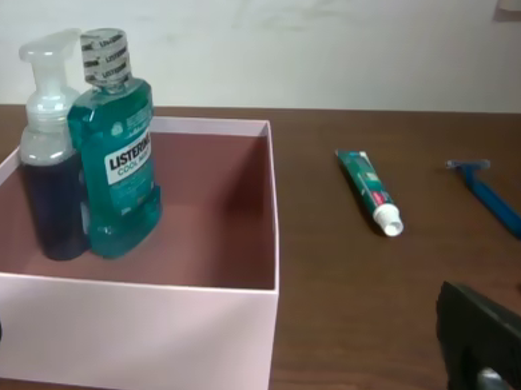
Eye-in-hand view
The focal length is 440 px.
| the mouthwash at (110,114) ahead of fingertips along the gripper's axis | 21 centimeters |
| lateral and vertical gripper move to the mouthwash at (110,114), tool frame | Left 7 centimeters, then down 3 centimeters |
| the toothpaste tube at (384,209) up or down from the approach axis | Down |
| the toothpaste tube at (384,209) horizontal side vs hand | Right |
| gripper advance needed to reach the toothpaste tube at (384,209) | 25 centimeters |
